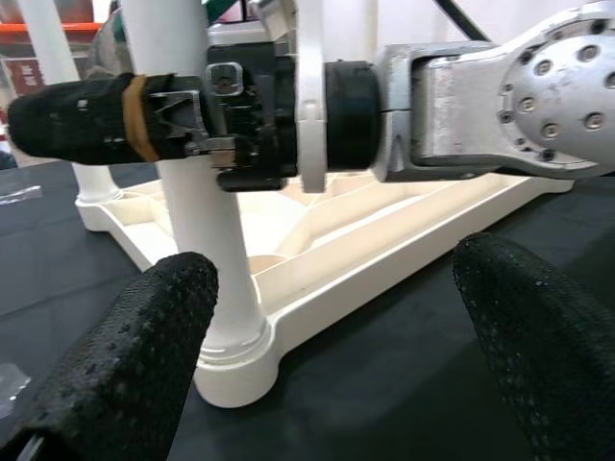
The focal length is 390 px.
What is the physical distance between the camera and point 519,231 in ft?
1.321

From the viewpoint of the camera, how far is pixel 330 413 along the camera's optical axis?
222 mm

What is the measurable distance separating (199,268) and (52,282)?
0.352 meters

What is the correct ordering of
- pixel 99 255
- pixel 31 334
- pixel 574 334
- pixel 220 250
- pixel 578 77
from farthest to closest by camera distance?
pixel 99 255
pixel 31 334
pixel 220 250
pixel 578 77
pixel 574 334

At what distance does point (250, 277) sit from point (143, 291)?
15.5 cm

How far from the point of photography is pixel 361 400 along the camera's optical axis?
0.229 metres

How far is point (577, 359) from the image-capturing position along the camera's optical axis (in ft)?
0.200

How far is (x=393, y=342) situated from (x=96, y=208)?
37.4 centimetres

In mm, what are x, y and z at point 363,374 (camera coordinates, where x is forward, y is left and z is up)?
(245, -33, -91)

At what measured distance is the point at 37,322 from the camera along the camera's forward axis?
1.024ft

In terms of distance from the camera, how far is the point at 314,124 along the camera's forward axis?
0.151 meters

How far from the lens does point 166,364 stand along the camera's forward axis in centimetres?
7.0

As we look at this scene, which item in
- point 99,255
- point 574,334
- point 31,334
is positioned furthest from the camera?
point 99,255

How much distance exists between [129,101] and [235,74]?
4.2 cm

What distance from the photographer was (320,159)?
0.158 meters

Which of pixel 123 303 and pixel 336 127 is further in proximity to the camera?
pixel 336 127

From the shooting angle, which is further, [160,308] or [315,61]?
[315,61]

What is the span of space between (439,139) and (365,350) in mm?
162

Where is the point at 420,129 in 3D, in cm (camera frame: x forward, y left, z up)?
(15.3, -4.3, 3.9)

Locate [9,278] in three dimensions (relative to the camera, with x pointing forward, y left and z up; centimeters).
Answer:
(37.7, 29.3, -4.8)

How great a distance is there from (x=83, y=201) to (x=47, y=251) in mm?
74

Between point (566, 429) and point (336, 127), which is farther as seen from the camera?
point (336, 127)

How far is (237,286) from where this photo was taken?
219mm
